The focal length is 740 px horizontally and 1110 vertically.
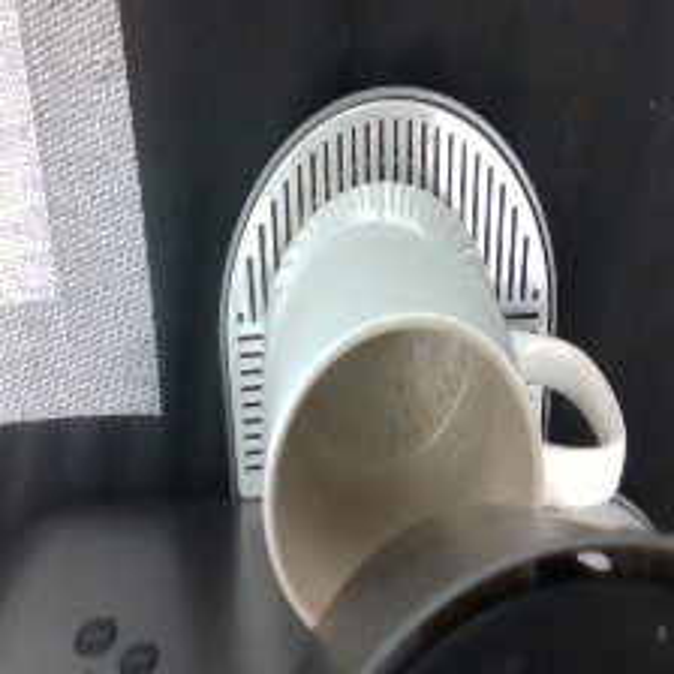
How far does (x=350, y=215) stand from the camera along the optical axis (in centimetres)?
29.3

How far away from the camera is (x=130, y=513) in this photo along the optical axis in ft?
1.15

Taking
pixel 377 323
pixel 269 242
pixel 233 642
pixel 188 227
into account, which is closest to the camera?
pixel 377 323

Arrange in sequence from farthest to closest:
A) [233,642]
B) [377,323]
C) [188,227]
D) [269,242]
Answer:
[188,227], [269,242], [233,642], [377,323]

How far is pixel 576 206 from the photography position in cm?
34.0

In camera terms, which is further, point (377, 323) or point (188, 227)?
point (188, 227)

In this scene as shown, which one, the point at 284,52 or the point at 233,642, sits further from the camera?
the point at 284,52

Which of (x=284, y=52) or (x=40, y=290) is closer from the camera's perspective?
(x=284, y=52)

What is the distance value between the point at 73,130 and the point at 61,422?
97mm

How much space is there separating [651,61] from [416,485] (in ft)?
0.52

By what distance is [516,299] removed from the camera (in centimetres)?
32.7

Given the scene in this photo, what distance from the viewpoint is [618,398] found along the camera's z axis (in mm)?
370

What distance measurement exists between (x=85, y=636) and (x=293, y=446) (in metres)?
0.10

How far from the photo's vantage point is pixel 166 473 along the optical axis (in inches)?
14.33

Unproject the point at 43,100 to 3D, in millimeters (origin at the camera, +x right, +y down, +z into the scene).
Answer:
(-128, -67, 315)

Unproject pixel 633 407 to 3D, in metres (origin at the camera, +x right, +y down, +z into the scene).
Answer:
(0.142, 0.023, 0.371)

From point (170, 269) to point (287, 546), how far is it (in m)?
0.12

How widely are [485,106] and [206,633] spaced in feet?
0.62

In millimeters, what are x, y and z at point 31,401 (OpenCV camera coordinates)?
(-150, 20, 355)

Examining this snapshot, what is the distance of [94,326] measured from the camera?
1.132 ft

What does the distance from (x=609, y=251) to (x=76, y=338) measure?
25.0 centimetres

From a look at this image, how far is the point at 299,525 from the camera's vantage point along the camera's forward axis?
28.0 cm

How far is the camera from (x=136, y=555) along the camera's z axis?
13.01 inches
